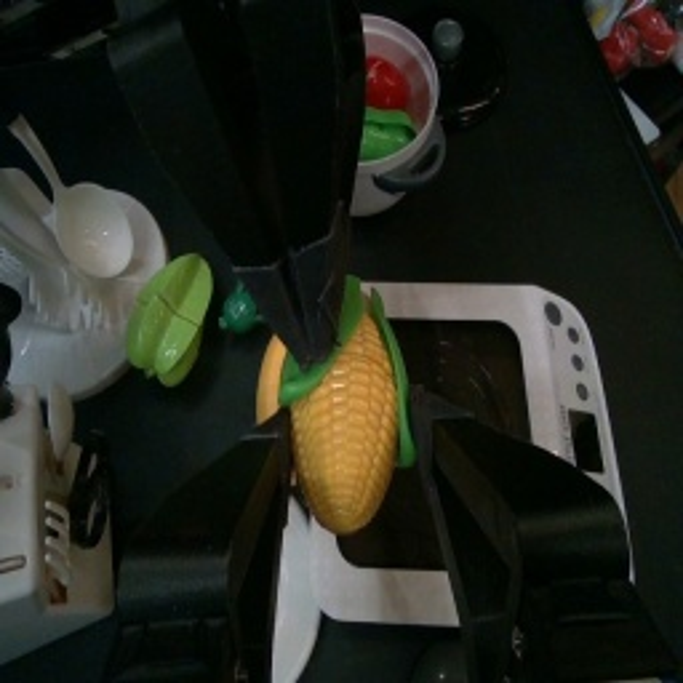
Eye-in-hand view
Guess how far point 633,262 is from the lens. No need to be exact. Approx. 32 cm
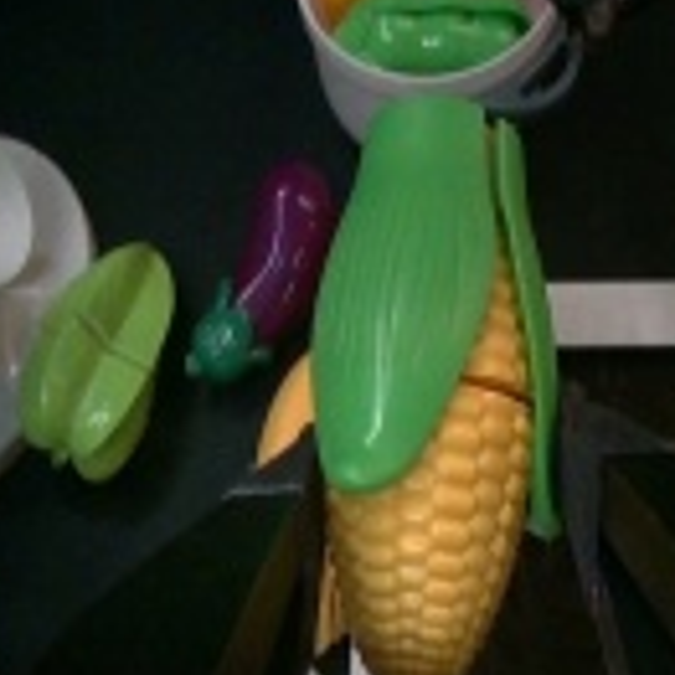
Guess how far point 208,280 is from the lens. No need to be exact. Approx. 36 cm
